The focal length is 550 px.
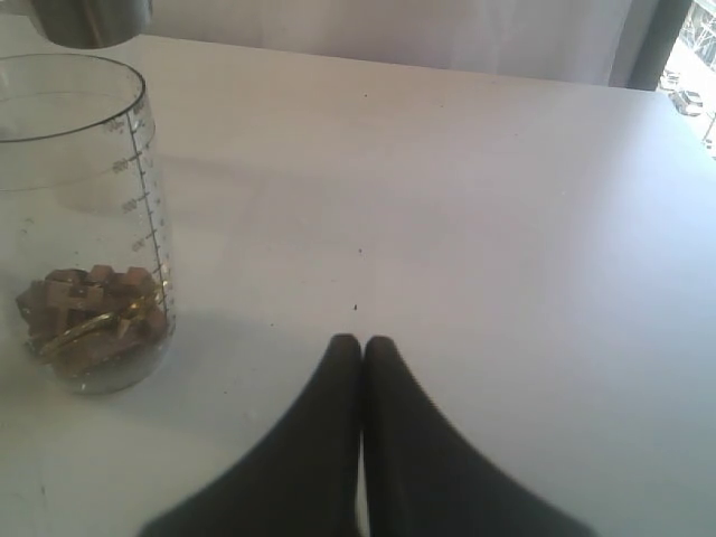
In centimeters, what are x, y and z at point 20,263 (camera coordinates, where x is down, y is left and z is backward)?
(0.8, 13.3, -22.1)

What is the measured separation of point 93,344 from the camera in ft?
0.849

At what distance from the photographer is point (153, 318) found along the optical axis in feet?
0.898

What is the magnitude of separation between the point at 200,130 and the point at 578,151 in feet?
1.190

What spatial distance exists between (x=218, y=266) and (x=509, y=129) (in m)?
0.341

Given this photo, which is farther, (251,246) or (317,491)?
(251,246)

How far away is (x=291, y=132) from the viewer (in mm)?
538

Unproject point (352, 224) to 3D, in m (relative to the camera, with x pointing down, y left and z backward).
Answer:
(-0.015, 0.003, -0.418)

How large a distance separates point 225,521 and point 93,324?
0.223 meters

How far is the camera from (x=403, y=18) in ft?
2.259

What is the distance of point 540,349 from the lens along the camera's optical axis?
0.326 meters

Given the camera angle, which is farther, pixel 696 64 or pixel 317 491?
pixel 696 64

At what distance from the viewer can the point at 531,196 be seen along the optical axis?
0.462 metres

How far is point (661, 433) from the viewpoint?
28.4 cm

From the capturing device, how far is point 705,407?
11.74 inches

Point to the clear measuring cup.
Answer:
[84, 224]

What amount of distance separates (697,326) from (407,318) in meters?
0.182

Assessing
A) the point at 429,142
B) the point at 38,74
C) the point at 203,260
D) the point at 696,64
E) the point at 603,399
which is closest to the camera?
the point at 38,74
